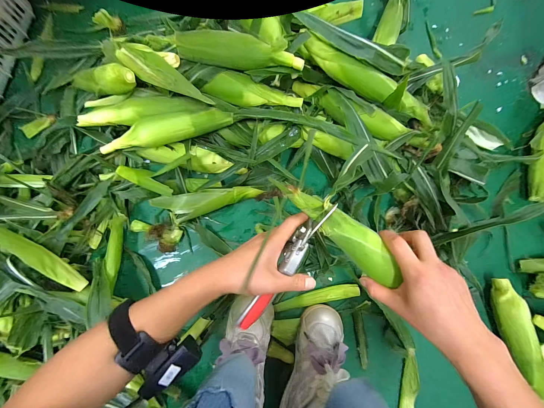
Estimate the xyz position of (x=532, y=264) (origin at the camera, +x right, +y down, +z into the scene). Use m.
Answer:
(0.569, 0.132, 0.527)

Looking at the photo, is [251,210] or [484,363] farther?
[251,210]

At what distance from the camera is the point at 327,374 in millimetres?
408

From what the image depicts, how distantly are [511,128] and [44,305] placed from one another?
1.08 m

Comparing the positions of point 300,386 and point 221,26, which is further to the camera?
point 221,26

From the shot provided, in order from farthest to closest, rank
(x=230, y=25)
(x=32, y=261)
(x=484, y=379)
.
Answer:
(x=230, y=25)
(x=32, y=261)
(x=484, y=379)

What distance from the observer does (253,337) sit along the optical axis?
452 mm

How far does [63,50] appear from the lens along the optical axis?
0.56 meters

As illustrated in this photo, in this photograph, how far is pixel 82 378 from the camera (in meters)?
0.23

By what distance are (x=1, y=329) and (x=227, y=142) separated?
0.56m

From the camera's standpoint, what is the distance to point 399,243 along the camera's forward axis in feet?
0.94

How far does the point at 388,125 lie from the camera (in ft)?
1.53

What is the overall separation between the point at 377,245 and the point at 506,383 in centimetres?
16.2

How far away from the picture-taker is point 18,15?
1.850 ft

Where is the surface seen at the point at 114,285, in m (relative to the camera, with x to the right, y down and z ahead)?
(-0.318, 0.165, 0.487)

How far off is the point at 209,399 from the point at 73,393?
0.13m

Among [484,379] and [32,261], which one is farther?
[32,261]

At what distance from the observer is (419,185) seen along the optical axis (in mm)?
468

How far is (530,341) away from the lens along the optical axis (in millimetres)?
476

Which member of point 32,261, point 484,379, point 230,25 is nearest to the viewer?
point 484,379

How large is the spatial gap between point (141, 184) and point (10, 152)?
334 mm

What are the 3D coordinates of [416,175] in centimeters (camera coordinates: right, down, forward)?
(27.9, -5.5, 46.6)

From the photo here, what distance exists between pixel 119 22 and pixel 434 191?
83.6 centimetres
